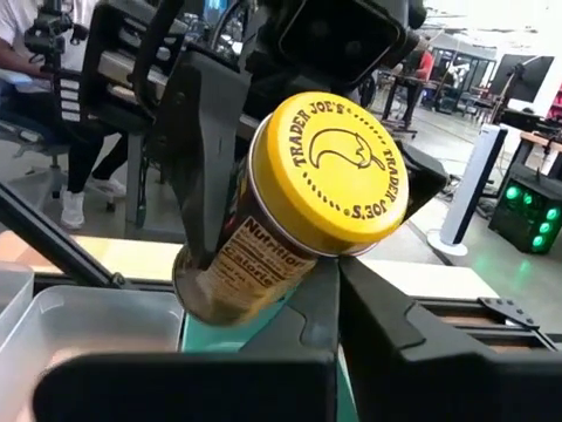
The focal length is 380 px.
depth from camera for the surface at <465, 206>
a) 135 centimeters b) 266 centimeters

b) 266 centimeters

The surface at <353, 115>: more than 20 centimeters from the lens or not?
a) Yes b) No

b) No

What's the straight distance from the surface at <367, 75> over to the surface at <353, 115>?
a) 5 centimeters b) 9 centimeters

b) 9 centimeters

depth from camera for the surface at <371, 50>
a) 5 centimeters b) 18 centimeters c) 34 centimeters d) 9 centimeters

b) 18 centimeters

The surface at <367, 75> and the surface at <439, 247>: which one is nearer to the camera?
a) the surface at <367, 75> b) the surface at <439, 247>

a) the surface at <367, 75>

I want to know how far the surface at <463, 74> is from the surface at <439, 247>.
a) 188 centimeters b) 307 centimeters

b) 307 centimeters

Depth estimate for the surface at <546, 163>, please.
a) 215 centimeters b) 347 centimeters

b) 347 centimeters

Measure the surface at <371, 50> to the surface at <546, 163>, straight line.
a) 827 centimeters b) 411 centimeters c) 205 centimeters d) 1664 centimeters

b) 411 centimeters

